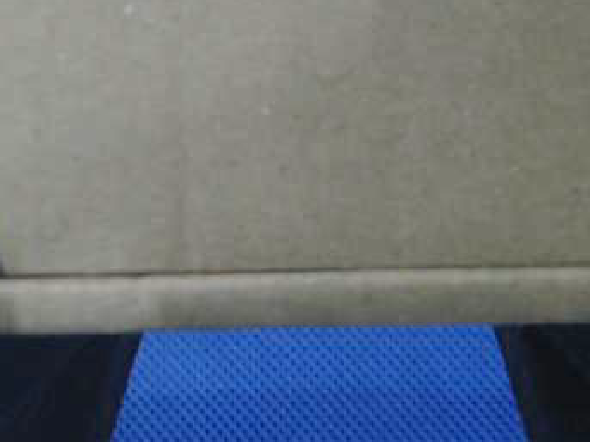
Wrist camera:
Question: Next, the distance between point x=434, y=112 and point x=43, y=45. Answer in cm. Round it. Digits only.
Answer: 3

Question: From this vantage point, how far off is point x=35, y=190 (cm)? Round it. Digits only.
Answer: 9

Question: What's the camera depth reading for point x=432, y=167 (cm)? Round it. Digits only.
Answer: 9

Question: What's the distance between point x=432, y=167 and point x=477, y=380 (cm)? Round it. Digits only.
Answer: 11

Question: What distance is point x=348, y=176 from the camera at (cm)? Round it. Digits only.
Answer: 9

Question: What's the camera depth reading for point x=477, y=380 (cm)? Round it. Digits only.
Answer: 19

